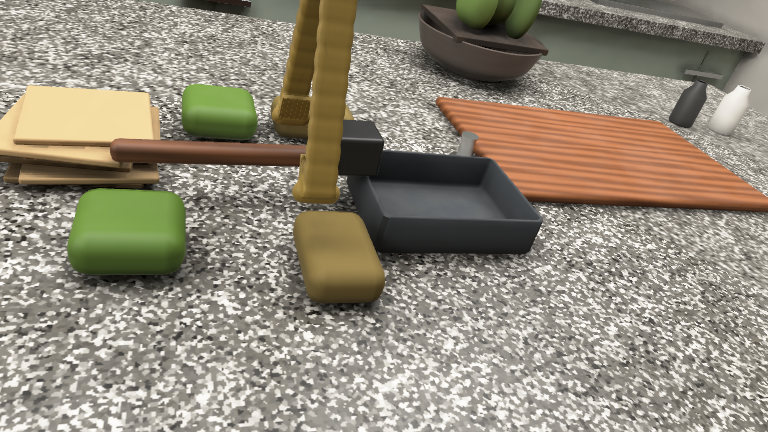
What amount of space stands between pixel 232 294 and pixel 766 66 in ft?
8.874

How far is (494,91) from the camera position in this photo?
117.0 centimetres

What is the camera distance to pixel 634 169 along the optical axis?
941 millimetres

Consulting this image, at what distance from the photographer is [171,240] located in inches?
19.63

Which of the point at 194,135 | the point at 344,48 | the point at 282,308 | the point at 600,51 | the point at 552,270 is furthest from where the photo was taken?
the point at 600,51

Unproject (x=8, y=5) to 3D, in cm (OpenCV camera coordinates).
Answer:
(-63.3, -35.5, 96.6)

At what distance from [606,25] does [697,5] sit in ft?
3.080

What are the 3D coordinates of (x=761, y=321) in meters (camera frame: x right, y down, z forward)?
(0.449, 0.125, 0.681)

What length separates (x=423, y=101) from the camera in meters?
1.032

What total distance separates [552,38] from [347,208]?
1837 millimetres

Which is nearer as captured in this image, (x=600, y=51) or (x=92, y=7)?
(x=92, y=7)

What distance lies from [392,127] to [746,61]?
233.1 centimetres

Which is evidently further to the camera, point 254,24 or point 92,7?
point 254,24

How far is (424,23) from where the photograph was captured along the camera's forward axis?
1.156m

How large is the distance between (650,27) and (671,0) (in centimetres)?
87.6

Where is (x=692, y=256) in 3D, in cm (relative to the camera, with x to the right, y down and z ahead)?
(41.8, 5.5, 77.6)

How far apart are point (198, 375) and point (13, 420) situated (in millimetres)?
120

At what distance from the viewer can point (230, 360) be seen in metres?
0.457

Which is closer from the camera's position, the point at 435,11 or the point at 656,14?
the point at 435,11

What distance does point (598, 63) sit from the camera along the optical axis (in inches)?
92.96

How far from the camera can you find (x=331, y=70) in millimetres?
484

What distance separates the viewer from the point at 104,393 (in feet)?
1.340

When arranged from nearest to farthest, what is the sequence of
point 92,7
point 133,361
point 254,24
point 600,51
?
1. point 133,361
2. point 92,7
3. point 254,24
4. point 600,51
